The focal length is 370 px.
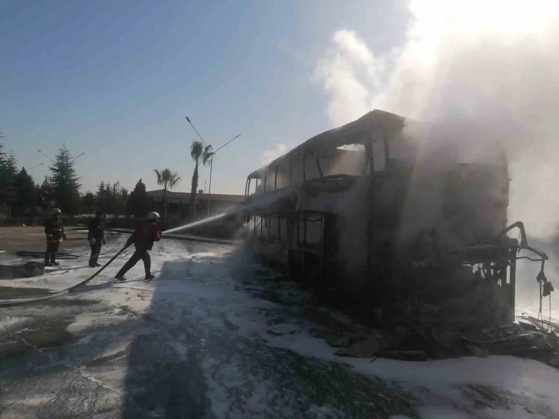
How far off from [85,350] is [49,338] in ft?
2.45

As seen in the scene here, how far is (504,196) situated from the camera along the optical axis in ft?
23.1

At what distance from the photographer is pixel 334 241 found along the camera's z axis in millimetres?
7594

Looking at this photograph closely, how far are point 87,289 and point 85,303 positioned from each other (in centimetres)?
114

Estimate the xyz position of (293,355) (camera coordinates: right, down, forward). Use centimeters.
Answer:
(19, 188, 477)

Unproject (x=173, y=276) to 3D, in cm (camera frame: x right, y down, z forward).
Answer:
(-276, 174, 962)

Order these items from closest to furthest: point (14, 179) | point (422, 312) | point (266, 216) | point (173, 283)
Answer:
point (422, 312)
point (173, 283)
point (266, 216)
point (14, 179)

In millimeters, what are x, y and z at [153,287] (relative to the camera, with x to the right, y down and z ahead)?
(-2761, 1715, 8109)

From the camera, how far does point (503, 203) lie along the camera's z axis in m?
7.02

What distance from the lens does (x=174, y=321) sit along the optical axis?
19.2 feet

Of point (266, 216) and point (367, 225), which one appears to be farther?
point (266, 216)

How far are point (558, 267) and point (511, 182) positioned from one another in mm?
9793

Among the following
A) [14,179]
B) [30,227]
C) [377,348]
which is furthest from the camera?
[14,179]

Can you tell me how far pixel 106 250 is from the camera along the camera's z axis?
1455 centimetres

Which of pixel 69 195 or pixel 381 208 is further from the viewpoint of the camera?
pixel 69 195

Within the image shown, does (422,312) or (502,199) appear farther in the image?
(502,199)

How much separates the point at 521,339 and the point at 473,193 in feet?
8.88

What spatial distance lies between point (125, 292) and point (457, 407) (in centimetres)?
627

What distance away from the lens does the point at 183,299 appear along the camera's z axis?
7.29 m

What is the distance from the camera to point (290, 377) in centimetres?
411

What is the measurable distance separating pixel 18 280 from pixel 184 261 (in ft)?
16.1

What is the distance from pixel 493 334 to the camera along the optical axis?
5336 mm

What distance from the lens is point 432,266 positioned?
6055 mm
